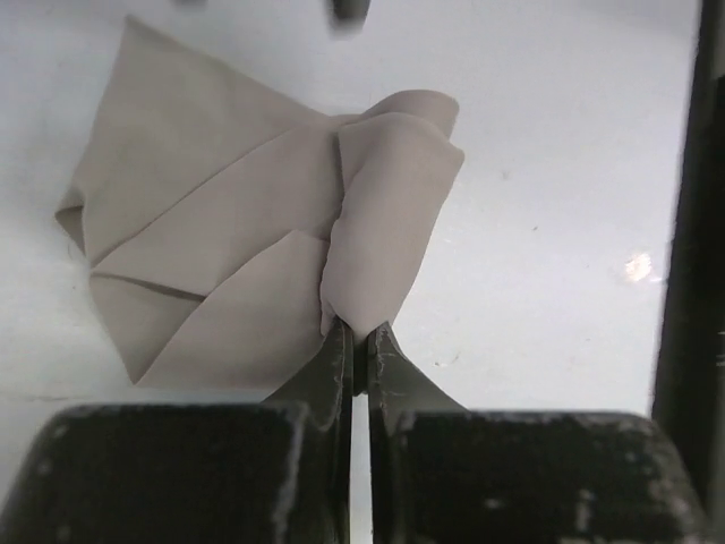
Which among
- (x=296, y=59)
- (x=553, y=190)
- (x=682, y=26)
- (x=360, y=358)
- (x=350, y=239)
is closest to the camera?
(x=360, y=358)

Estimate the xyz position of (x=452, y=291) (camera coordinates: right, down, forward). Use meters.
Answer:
(0.033, 0.006, 0.168)

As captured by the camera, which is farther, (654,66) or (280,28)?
(654,66)

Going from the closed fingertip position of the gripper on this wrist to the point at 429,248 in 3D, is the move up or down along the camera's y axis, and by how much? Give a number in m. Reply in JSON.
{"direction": "up", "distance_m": 0.028}

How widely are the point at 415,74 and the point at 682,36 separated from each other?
13.8 centimetres

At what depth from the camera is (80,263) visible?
135 millimetres

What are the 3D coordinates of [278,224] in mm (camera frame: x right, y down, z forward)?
(-30, -17, 150)

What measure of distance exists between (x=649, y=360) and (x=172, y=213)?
20.0 centimetres

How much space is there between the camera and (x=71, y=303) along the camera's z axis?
0.133 m

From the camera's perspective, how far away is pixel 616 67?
7.62 inches

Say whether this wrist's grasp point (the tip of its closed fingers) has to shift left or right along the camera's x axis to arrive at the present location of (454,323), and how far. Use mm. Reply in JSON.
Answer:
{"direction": "right", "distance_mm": 35}

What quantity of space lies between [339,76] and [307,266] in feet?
0.231

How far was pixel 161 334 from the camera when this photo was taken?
139mm

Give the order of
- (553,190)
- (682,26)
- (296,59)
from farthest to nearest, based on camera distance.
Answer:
(682,26)
(553,190)
(296,59)

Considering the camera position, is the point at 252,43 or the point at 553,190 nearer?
the point at 252,43

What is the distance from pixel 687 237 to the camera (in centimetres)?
20.4

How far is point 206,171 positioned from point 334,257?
2.07 inches

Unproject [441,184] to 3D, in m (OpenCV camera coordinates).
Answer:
(0.025, -0.030, 0.147)

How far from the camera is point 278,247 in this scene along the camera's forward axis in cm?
14.9

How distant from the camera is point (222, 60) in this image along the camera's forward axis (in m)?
0.149

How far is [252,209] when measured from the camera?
0.149 meters

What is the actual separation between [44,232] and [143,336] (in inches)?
1.67

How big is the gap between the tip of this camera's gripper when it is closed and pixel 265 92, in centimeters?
8.7

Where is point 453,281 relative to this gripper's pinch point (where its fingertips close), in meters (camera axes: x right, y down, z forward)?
(0.035, -0.015, 0.019)

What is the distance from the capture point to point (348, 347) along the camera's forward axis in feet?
0.372

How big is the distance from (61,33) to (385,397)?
149mm

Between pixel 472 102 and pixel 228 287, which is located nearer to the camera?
pixel 228 287
